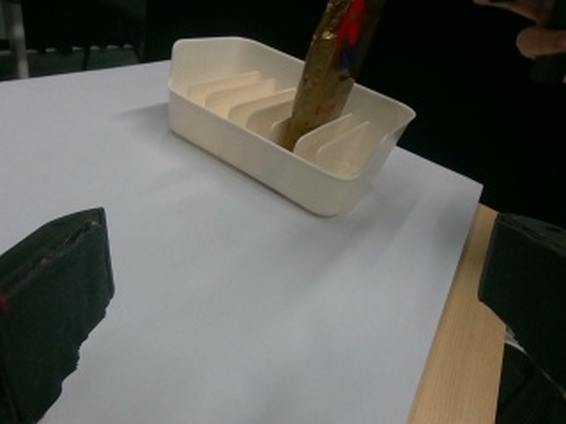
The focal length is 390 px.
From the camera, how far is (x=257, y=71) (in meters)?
0.463

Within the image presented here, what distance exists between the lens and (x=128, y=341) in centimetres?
21.0

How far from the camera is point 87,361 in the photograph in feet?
0.637

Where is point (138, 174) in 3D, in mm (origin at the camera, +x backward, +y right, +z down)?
(-339, -130, -34)

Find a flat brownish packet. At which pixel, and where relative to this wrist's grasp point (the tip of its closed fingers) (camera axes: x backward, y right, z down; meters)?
[324,75], offset (-0.224, 0.033, -0.127)

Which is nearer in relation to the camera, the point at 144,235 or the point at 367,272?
the point at 144,235

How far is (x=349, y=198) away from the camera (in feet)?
1.181

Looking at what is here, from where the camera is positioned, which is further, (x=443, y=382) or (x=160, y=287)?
(x=443, y=382)

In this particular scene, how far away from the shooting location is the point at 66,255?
66mm

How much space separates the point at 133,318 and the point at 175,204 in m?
0.121

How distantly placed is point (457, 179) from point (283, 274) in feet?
1.145

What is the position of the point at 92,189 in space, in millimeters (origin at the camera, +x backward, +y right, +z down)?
(-304, -155, -18)

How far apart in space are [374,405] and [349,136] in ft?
0.817

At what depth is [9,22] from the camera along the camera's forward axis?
4.664 feet

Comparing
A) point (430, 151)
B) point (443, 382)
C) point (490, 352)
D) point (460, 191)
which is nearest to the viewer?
point (443, 382)

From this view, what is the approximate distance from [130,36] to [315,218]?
2542 millimetres

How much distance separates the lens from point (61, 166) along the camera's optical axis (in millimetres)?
316

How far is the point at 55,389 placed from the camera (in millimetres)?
66
